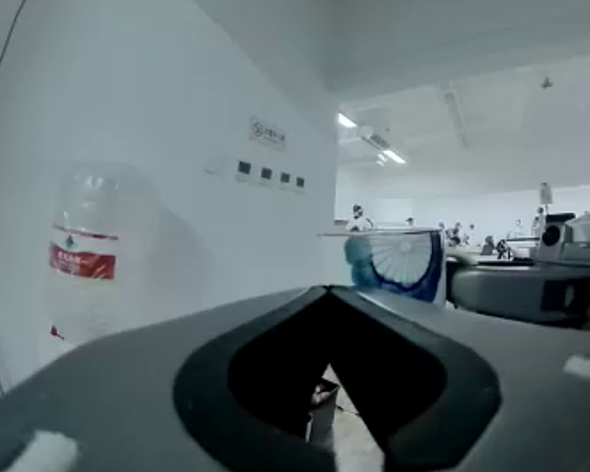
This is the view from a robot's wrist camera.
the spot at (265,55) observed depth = 45.5 in
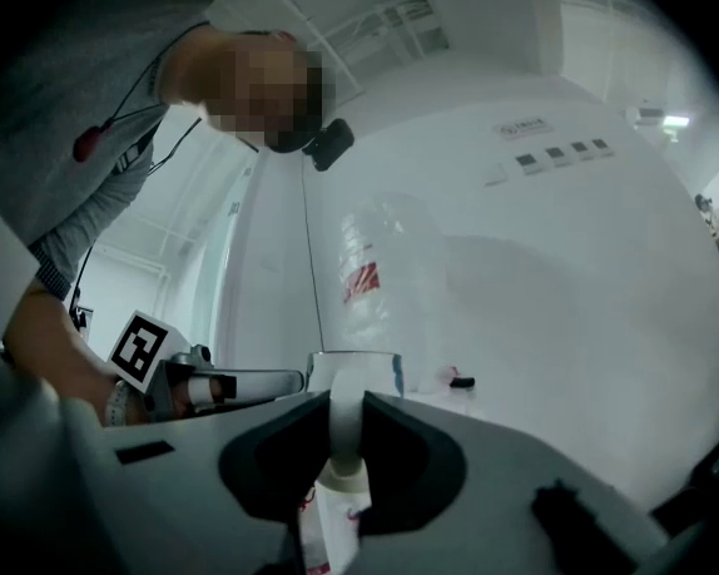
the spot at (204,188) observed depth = 81.5 in
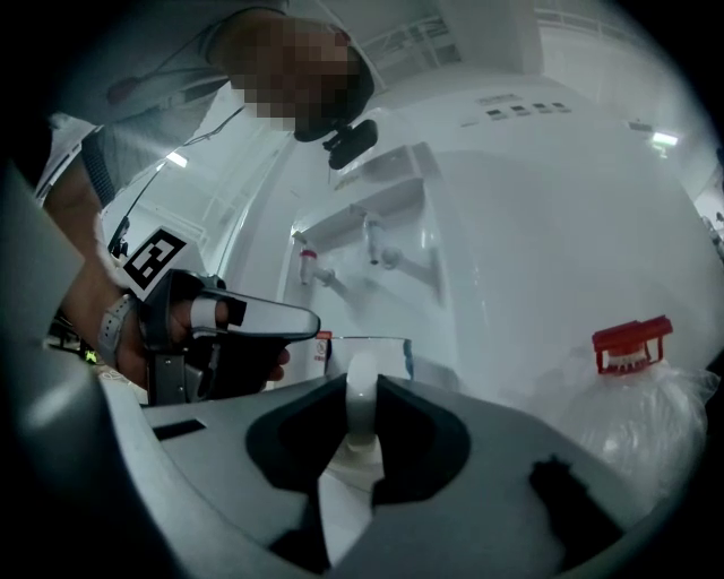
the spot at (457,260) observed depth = 5.5 in
